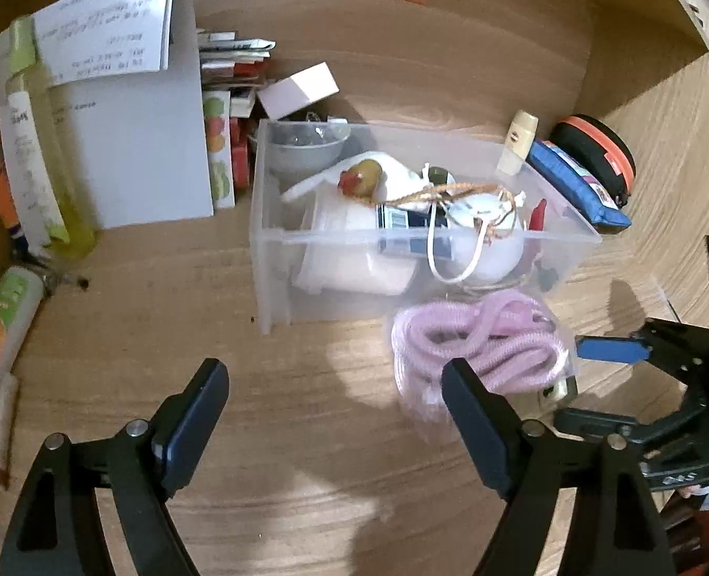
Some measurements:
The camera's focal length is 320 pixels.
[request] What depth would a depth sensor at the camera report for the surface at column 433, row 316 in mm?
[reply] 191
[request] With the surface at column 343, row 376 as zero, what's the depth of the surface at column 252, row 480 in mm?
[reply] -49
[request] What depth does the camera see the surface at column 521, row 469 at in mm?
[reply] 61
